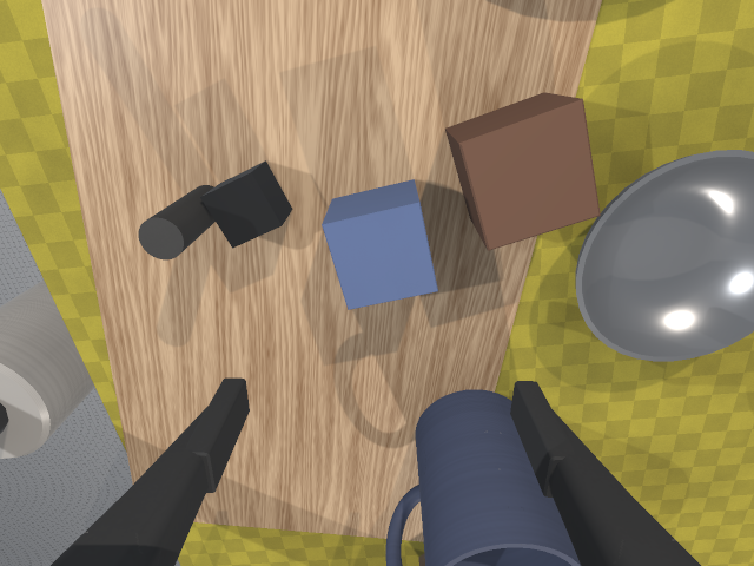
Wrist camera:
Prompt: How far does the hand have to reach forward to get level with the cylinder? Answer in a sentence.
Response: Along the tool axis, the cylinder sits beyond the tool tip by 0.080 m.

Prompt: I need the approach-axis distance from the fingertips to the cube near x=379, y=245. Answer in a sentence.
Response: Only counting the approach direction, the cube near x=379, y=245 is forward of the fingertip plane by 0.093 m.

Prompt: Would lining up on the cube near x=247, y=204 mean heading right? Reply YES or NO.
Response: NO

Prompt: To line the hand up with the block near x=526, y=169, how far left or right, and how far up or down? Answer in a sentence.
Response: Lining the jaws up with the block near x=526, y=169 requires a translation of 0.060 m right and 0.051 m up.

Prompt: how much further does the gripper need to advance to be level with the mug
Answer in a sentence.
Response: Measured along the approach axis, the fingertips are short of the mug by 0.068 m.

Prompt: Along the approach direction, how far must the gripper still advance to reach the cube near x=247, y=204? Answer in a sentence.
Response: The axial distance from the jaws to the cube near x=247, y=204 is 0.109 m.

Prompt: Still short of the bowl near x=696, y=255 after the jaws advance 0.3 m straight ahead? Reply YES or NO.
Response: NO

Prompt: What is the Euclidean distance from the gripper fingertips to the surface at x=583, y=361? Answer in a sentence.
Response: Distance from the claw tips to the surface at x=583, y=361 is estimated at 0.211 m.

